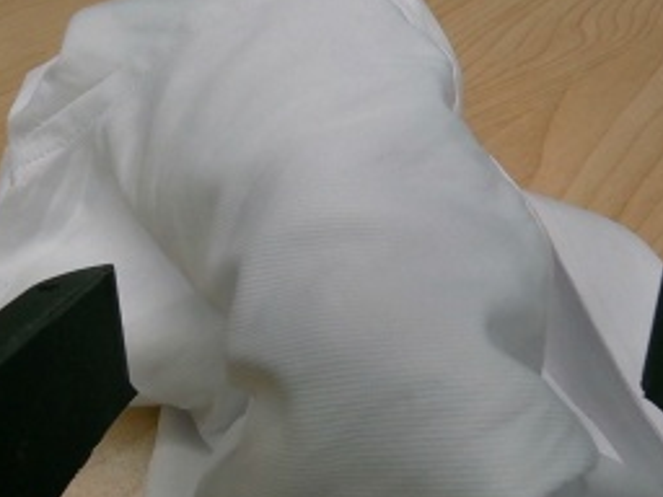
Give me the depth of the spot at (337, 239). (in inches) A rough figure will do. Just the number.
3
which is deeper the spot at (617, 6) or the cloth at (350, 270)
spot at (617, 6)
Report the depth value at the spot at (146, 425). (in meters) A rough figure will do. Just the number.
0.15
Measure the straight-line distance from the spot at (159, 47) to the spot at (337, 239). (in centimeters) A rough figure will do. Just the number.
8
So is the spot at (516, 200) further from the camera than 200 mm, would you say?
no
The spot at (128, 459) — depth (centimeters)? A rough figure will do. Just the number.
15
